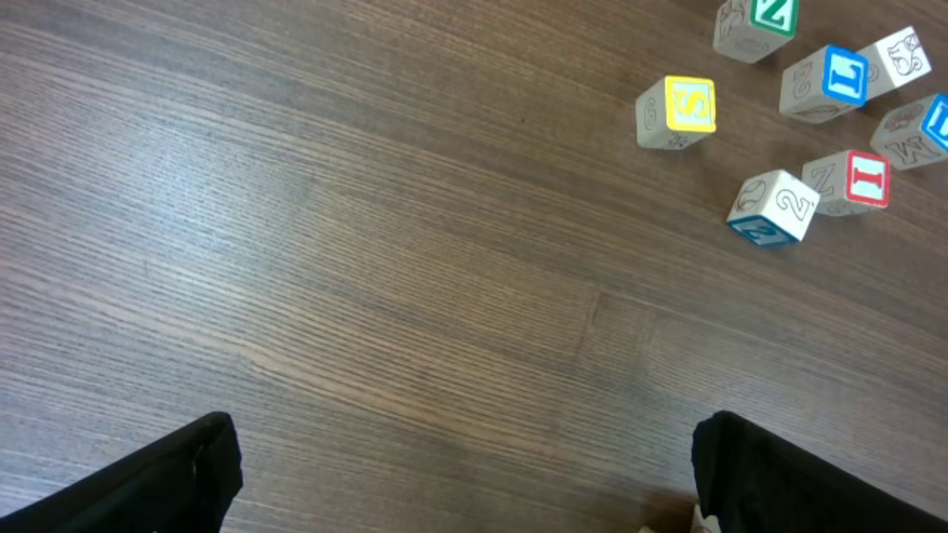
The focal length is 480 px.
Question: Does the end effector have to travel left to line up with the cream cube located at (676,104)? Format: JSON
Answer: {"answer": false}

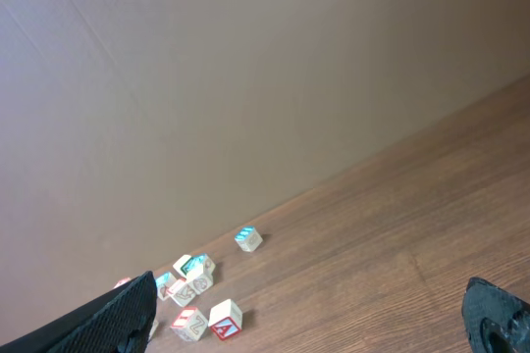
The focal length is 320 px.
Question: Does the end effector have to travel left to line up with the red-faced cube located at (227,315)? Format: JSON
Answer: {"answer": true}

